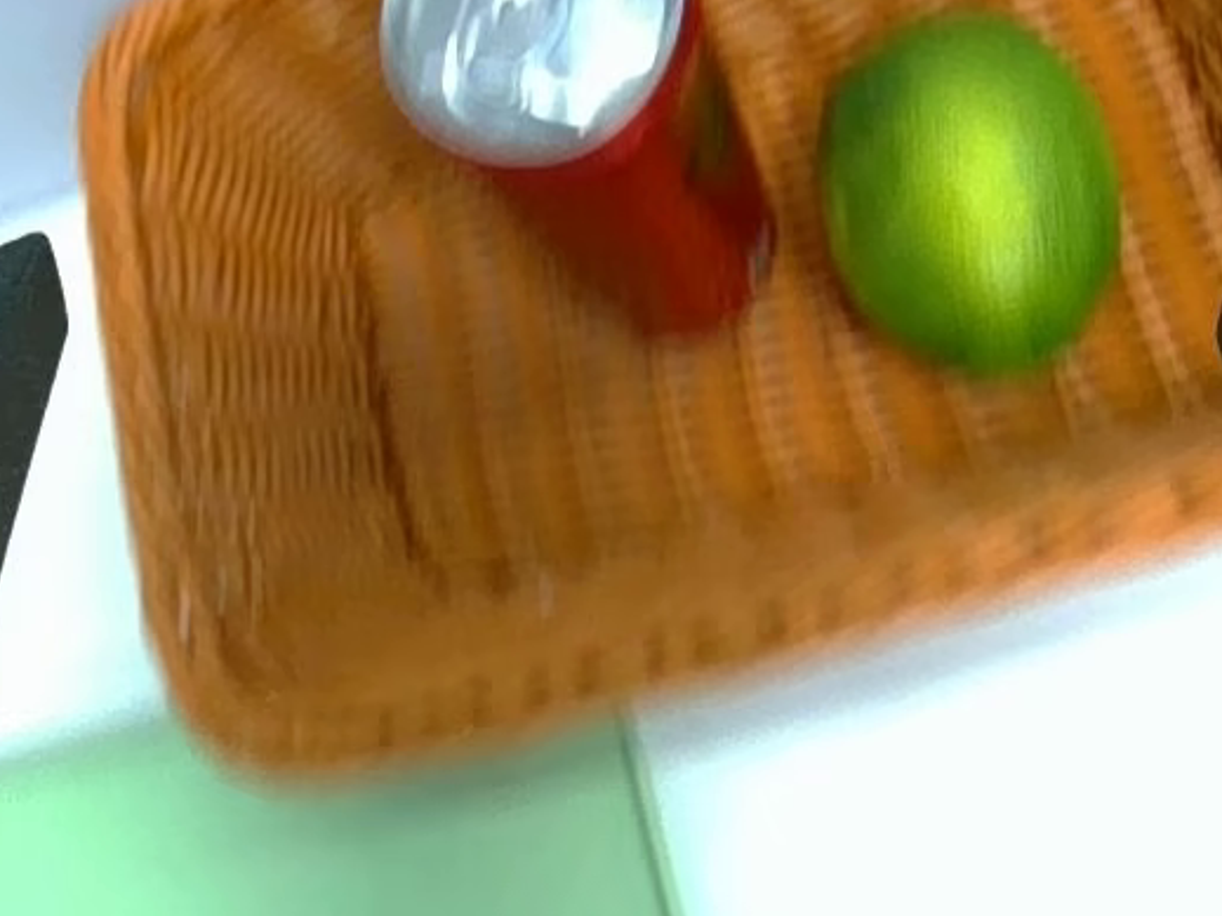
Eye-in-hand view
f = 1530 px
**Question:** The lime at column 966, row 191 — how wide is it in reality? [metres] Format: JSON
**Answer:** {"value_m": 0.063}

